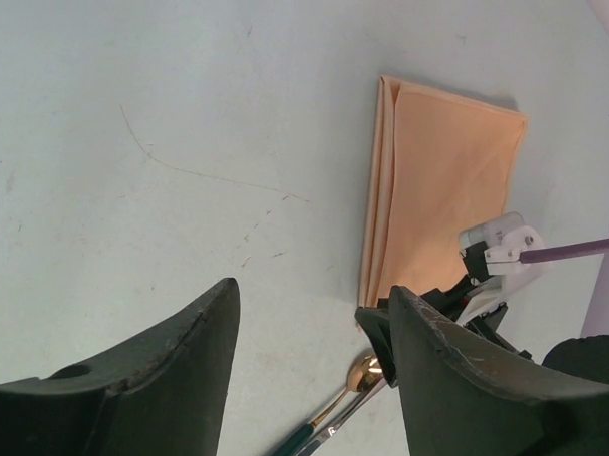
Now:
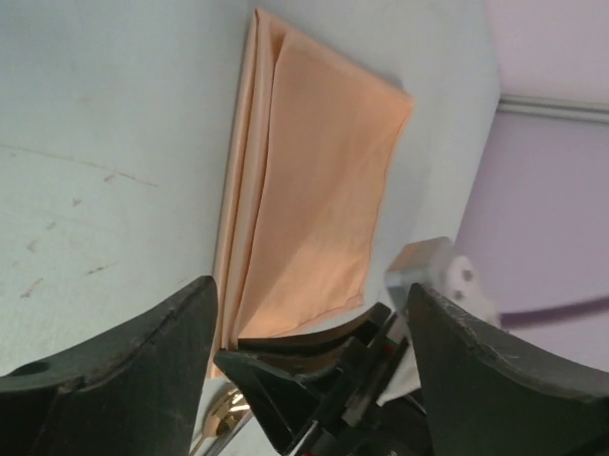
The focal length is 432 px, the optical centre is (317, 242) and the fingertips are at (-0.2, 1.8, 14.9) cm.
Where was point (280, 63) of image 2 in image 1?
[398, 104]
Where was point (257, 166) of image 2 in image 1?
[387, 180]
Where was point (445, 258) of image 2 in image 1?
[509, 225]
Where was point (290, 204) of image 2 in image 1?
[416, 207]
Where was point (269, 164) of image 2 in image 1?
[396, 179]
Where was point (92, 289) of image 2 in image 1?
[276, 265]
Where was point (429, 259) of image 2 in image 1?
[484, 226]
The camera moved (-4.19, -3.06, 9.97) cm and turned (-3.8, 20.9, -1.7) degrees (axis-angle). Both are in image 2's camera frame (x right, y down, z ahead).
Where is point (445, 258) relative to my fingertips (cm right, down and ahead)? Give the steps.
Match in image 1: (509, 225)
Lens distortion: small
Without the rotation = (509, 225) rotated by (3.8, -20.9, 1.7) degrees = (341, 202)
Disparity in x = 341 - 445 = -104 px
Pixels from centre = 341 - 317 = 24 px
Depth = (focal length * move right - pixels from centre * move ahead) / disparity = (432 * (-4.19) - 24 * 9.97) / (-104) = (-1810.08 - 239.28) / (-104) = -2049.36 / (-104) = 19.7 cm
Right of the camera = (x - centre x) * depth / focal length = (445 - 317) * 19.7 / 432 = 5.8 cm
Down from the camera = (y - centre y) * depth / focal length = (258 - 242) * 19.7 / 432 = 0.7 cm
Offset = (right, down, depth) - fingertips = (5.8, 0.7, 19.7) - (-0.2, 1.8, 14.9) = (6.0, -1.1, 4.8) cm
Would the fingertips close on that exact spot? no
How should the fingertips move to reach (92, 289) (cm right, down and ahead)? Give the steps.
Match in image 1: (276, 265)
Lens distortion: small
Without the rotation = (276, 265) rotated by (3.8, -20.9, 1.7) degrees = (103, 233)
Disparity in y = 233 - 289 = -56 px
Pixels from centre = 233 - 242 = -9 px
Depth = (focal length * move down - pixels from centre * move ahead) / disparity = (432 * (-3.06) - (-9) * 9.97) / (-56) = (-1321.92 - (-89.73)) / (-56) = -1232.19 / (-56) = 22.0 cm
Right of the camera = (x - centre x) * depth / focal length = (92 - 317) * 22.0 / 432 = -11.5 cm
Down from the camera = (y - centre y) * depth / focal length = (289 - 242) * 22.0 / 432 = 2.4 cm
Offset = (right, down, depth) - fingertips = (-11.5, 2.4, 22.0) - (-0.2, 1.8, 14.9) = (-11.3, 0.6, 7.1) cm
Would the fingertips close on that exact spot? no
